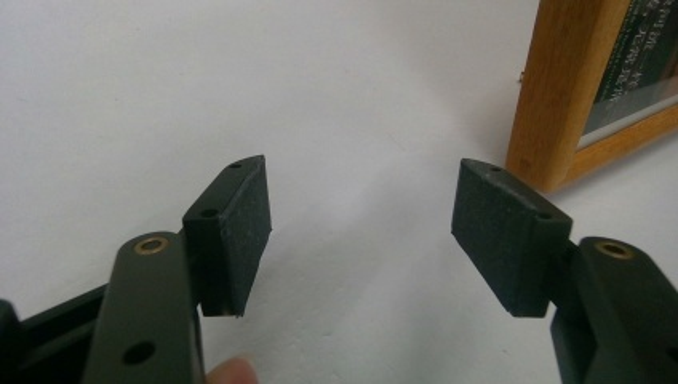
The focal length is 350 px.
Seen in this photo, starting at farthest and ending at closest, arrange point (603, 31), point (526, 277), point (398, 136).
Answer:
1. point (398, 136)
2. point (603, 31)
3. point (526, 277)

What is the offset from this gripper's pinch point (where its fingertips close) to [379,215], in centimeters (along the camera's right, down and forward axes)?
(1.1, 1.3, 2.6)

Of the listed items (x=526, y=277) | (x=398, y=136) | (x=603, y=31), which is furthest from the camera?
(x=398, y=136)

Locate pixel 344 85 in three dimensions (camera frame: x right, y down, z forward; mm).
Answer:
(3, -51, 167)

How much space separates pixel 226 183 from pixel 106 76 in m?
0.119

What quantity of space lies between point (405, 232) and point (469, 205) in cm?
4.5

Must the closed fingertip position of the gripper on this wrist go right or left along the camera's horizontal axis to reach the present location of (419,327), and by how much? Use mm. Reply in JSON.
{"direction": "right", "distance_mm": 22}

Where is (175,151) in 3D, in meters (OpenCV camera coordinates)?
(-0.065, -0.016, 0.137)

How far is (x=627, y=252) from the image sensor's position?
0.065 m

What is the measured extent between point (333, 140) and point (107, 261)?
9.4cm

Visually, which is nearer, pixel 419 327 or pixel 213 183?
pixel 213 183

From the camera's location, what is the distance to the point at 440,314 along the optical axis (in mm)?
117

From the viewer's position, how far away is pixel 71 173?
0.127 metres

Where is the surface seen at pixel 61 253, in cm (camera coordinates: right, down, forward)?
(-9.1, 2.0, 11.3)

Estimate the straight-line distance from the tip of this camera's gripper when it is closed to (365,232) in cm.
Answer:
3.0

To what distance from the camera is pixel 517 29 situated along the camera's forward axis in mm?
206

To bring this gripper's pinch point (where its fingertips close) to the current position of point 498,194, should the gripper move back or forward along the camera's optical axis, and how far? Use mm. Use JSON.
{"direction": "back", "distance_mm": 30}

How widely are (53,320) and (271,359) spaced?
0.197 ft

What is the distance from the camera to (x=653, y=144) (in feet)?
0.561

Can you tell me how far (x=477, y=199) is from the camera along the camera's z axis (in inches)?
3.38

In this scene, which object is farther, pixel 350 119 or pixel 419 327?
pixel 350 119

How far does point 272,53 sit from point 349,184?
0.271 feet

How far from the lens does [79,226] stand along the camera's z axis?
0.387 ft

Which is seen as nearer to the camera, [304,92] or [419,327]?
[419,327]

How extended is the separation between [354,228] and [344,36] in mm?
112

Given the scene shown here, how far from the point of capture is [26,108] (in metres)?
0.139

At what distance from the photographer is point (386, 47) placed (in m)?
0.185
